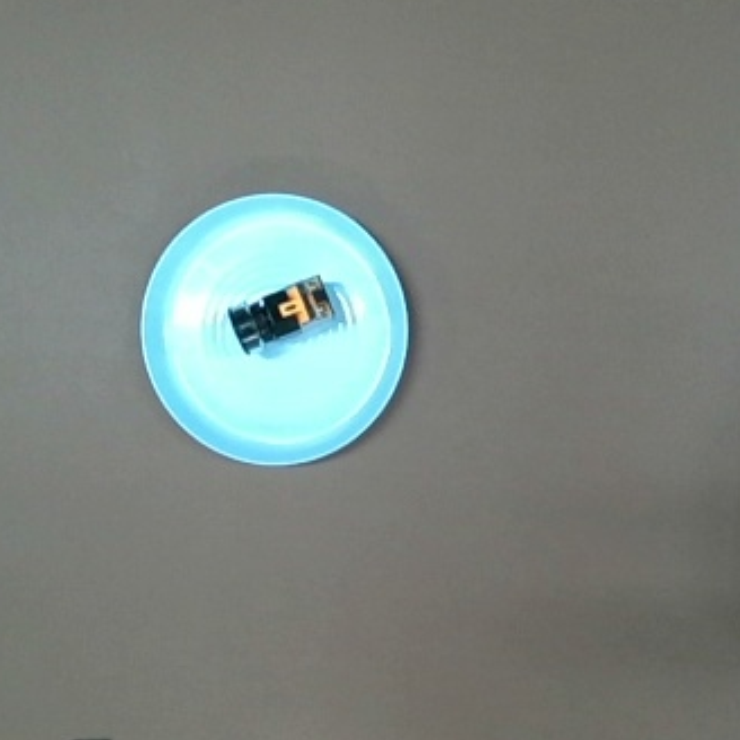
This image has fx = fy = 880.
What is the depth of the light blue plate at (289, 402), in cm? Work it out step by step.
True size: about 18.4 cm
Edges: (274, 195), (274, 463)
Size in pixels = 463 - 195 = 268 px
Depth = focal length * true size / size in pixels = 880 * 18.4 / 268 = 60.4 cm
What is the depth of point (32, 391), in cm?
62.8
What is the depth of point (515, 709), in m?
0.636
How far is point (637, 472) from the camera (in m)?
0.617
